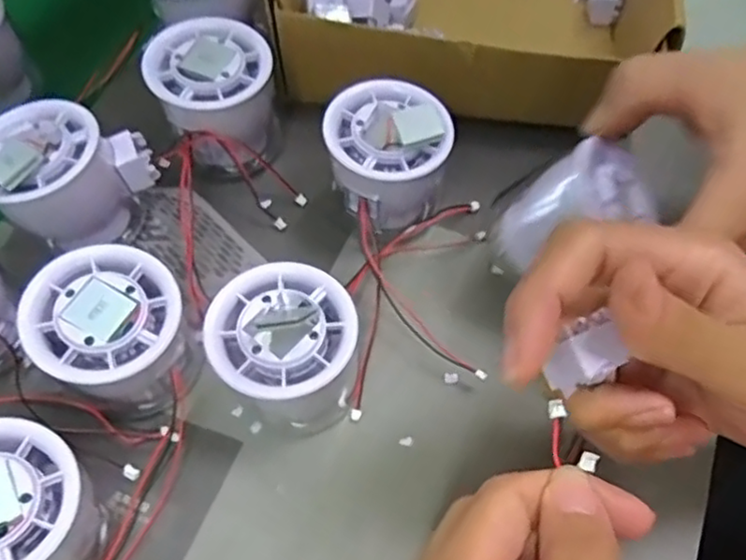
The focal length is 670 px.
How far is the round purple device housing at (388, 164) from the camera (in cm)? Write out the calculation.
Endpoints: (386, 78), (386, 231)
True size: about 7.4 cm
Size in pixels = 231 - 78 = 153 px
Depth = focal length * true size / size in pixels = 670 * 7.4 / 153 = 32.4 cm
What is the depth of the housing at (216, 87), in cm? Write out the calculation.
Endpoints: (207, 17), (207, 168)
True size: about 7.5 cm
Size in pixels = 168 - 17 = 151 px
Depth = focal length * true size / size in pixels = 670 * 7.5 / 151 = 33.3 cm
